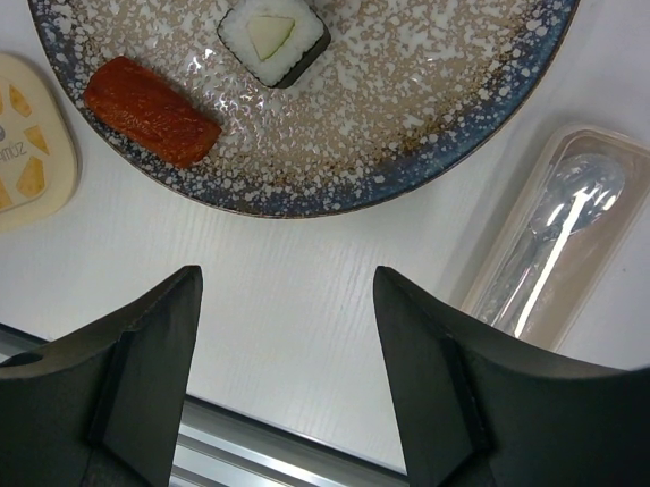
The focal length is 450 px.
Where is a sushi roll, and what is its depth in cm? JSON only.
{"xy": [272, 32], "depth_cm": 20.6}
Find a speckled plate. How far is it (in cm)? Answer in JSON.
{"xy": [452, 30], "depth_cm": 21.2}
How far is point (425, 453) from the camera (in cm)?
9.6
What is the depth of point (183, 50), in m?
0.238
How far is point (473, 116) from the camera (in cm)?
21.4
